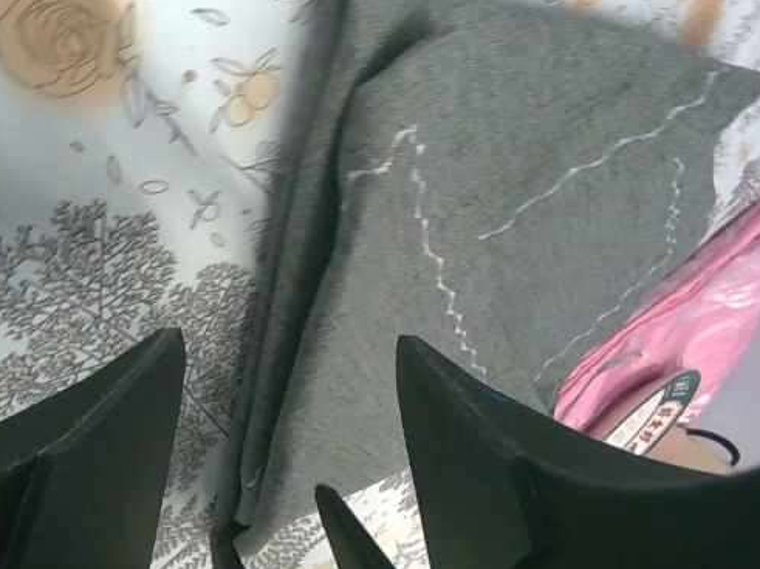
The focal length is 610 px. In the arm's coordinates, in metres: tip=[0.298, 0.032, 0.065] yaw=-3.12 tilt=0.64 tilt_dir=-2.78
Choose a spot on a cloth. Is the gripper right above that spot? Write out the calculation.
Cloth: pixel (510, 155)
Going straight down, the gripper lands at: (198, 252)
Offset right in the picture ≈ 0.121 m
Offset up in the picture ≈ 0.001 m
Picture right, in the arm's axes = (cos(yaw), sin(yaw)) = (cos(-3.12), sin(-3.12)) = (-1.000, -0.022)
Picture up, in the arm's axes = (-sin(yaw), cos(yaw)) = (0.022, -1.000)
Move = offset right × picture right + offset up × picture up = 0.121 × (-1.000, -0.022) + 0.001 × (0.022, -1.000) = (-0.121, -0.004) m
New position = tip + move = (0.298, 0.032) + (-0.121, -0.004) = (0.177, 0.028) m
Length of the move = √((-0.121)² + (-0.004)²) = 0.121 m
Lined up (within 0.02 m)? 0.121 ≥ 0.02, so no
